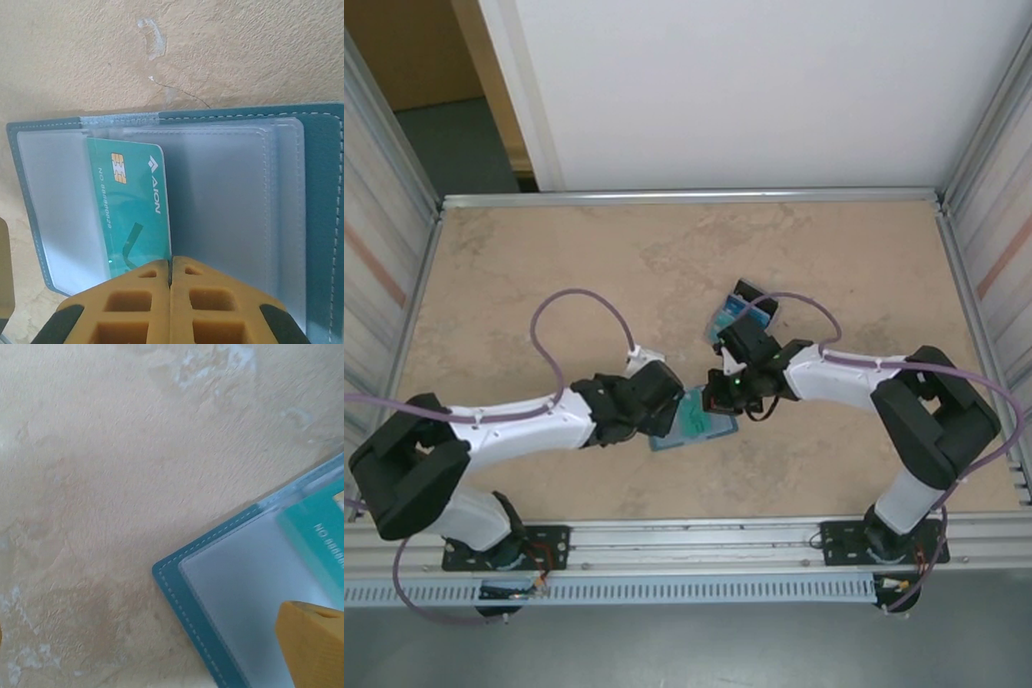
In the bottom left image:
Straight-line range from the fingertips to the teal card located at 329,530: 0.088 m.
